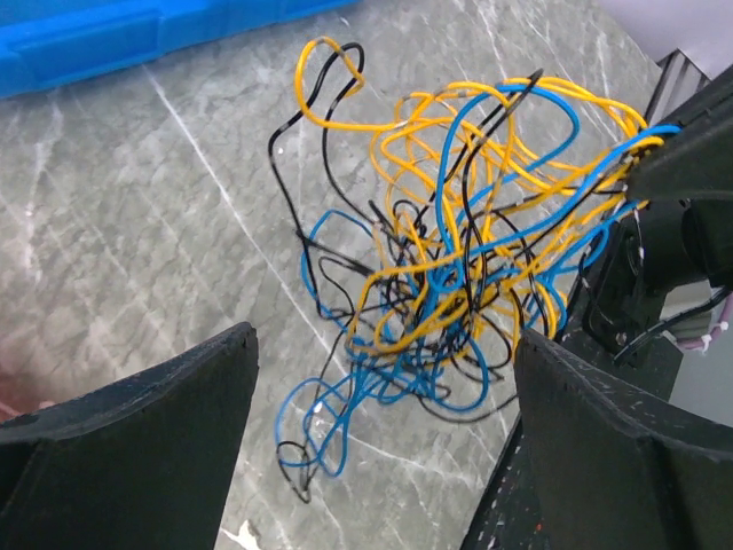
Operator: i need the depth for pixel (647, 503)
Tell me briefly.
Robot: Pixel (647, 503) appears at a camera distance of 0.064 meters.
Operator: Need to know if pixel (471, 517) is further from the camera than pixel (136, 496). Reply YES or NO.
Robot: YES
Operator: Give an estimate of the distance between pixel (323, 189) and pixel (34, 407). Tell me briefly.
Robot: distance from pixel (323, 189) to pixel (34, 407) is roughly 0.207 meters
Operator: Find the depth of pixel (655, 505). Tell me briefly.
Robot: In camera coordinates, pixel (655, 505) has a depth of 0.061 meters.
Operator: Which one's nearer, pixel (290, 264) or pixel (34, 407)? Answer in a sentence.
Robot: Between pixel (34, 407) and pixel (290, 264), the nearer to the camera turns out to be pixel (34, 407).
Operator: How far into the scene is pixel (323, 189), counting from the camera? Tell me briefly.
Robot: The camera depth at pixel (323, 189) is 0.350 meters.
